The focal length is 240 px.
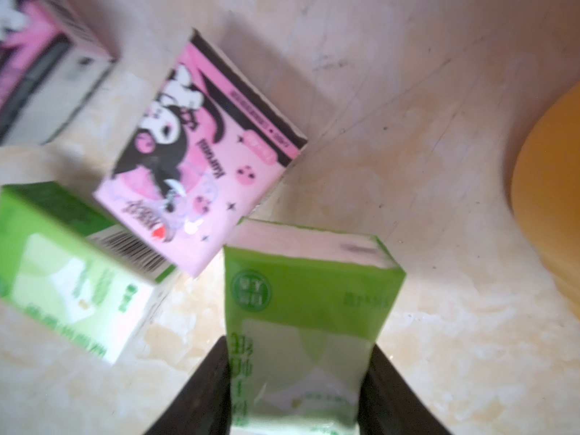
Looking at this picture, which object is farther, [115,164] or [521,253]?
[521,253]

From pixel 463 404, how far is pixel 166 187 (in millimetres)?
196

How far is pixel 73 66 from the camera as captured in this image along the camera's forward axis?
9.2 centimetres

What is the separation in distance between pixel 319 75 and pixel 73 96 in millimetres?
105

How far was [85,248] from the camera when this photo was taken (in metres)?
0.097

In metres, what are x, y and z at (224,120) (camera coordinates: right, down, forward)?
(-0.022, -0.031, 0.083)

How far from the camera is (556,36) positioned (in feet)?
0.305

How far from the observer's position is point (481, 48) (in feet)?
0.312

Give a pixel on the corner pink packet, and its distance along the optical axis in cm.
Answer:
(15, 56), 8.0 cm

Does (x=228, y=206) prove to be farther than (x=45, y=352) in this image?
No

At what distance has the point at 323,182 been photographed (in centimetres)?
11.3

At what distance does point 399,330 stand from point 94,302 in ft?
0.485

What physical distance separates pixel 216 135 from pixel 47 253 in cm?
8.4

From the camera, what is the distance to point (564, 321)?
5.01 inches

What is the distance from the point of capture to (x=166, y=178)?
0.090 meters

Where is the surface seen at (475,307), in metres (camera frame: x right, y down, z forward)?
(0.096, 0.043, 0.127)

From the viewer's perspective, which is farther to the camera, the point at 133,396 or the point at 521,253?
the point at 133,396

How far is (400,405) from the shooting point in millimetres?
63
